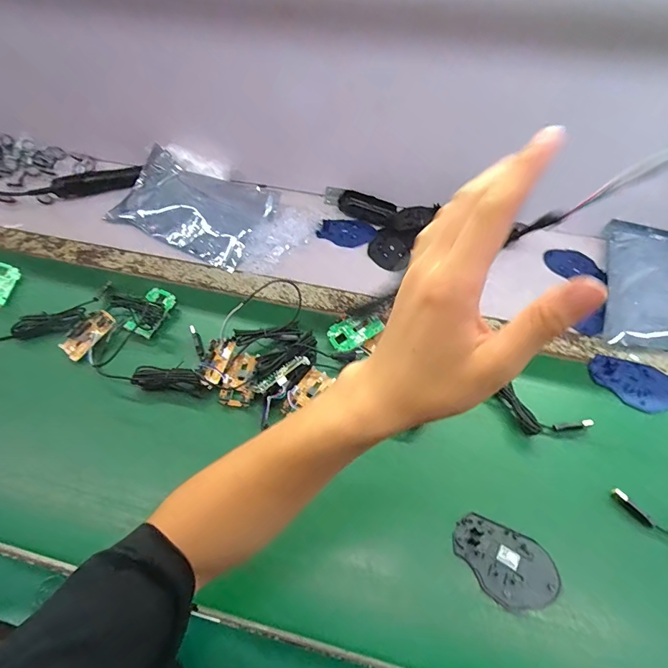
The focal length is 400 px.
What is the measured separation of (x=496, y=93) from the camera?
0.924m

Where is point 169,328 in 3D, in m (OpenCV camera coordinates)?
(-0.262, -0.009, 0.637)

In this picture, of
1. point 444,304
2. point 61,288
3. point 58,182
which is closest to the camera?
point 444,304

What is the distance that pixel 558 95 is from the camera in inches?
35.16

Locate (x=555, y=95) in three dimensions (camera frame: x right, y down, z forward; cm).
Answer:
(50.0, -53.7, 90.6)

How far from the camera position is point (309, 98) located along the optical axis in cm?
81.5

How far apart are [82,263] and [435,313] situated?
75.4cm

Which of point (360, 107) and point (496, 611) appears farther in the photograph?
point (360, 107)

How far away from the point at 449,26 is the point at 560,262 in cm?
52.9

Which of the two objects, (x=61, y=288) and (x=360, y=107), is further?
(x=360, y=107)

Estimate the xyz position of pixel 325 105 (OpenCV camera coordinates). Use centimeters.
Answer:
(-1.7, -47.6, 83.7)

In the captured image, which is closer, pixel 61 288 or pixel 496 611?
pixel 496 611

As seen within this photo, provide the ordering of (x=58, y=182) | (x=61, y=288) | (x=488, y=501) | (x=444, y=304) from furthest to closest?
(x=58, y=182), (x=61, y=288), (x=488, y=501), (x=444, y=304)

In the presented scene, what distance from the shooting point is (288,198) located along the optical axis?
0.774 m

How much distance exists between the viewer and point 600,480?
48.1 centimetres

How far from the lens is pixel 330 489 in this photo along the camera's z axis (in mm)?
471

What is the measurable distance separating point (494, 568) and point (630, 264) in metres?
0.534

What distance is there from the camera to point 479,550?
439 millimetres

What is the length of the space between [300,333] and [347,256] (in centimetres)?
21.9

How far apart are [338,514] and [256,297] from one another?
1.145 feet

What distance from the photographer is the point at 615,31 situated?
0.769 meters

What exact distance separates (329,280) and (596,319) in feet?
1.428

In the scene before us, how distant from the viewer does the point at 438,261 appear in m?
0.207
